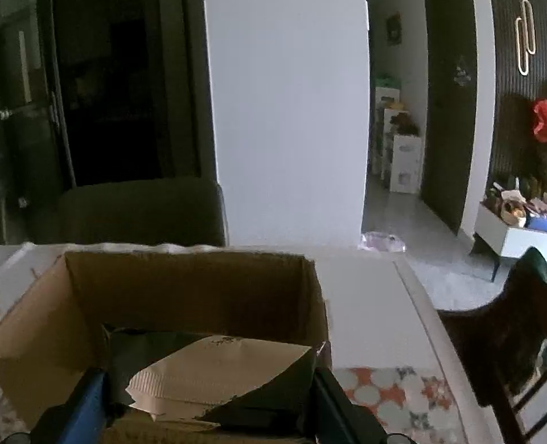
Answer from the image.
range to the surface at (106,261) ... 0.29 m
the surface at (15,32) camera depth ... 1.20 m
farthest of the surface at (412,143) and the surface at (428,285) ... the surface at (412,143)
which farther the surface at (176,71) or the surface at (469,149) ... the surface at (469,149)
the surface at (62,192) observed depth ... 1.53 m
the surface at (15,32) → the surface at (428,285) length ... 2.60 m
